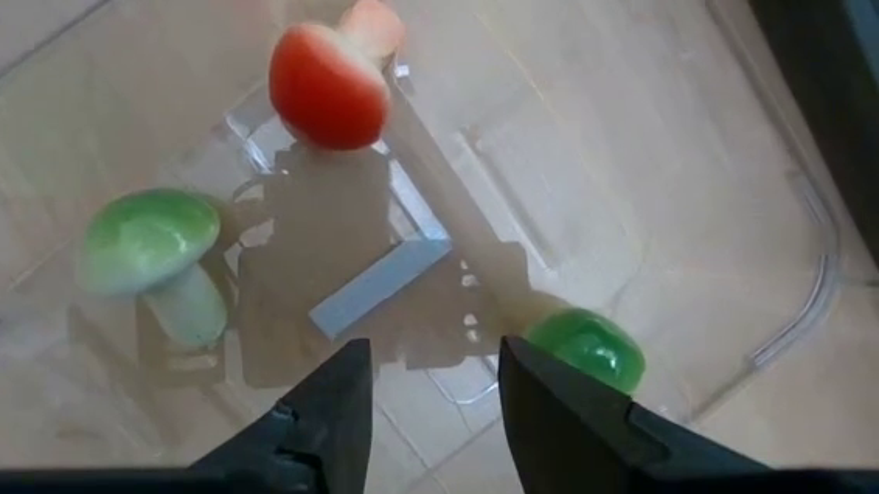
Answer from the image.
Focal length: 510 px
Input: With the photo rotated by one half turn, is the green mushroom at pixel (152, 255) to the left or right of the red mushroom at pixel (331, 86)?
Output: Right
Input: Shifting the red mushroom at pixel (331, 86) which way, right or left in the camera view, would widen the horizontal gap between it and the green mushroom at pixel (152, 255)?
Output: Right
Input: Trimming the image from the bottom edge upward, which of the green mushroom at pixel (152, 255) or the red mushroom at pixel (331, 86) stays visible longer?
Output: The red mushroom
